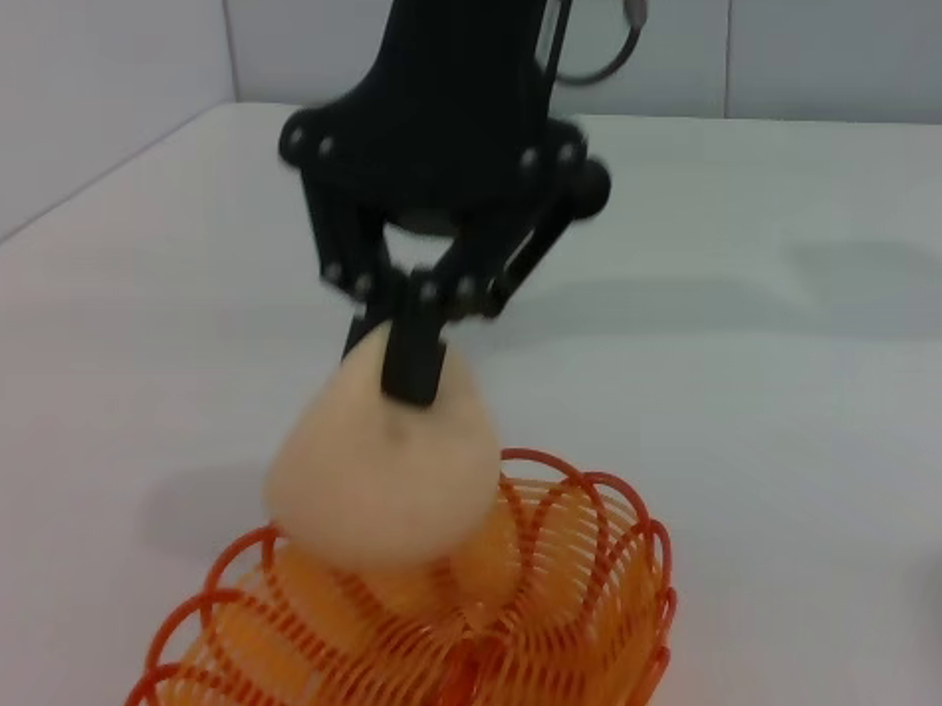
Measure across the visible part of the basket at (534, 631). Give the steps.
Real size ≈ 13.6 cm
Edge pixels: (203, 590), (673, 590)
Apparent size = 673 - 203 = 470 px
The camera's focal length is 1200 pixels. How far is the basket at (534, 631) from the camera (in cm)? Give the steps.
Depth = focal length × real size / apparent size = 1200 × 13.6 / 470 = 34.7 cm
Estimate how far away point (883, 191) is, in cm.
76.3
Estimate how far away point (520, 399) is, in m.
0.529
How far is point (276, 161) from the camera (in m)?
0.815
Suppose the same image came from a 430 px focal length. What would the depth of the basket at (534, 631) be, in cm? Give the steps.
Depth = focal length × real size / apparent size = 430 × 13.6 / 470 = 12.4 cm
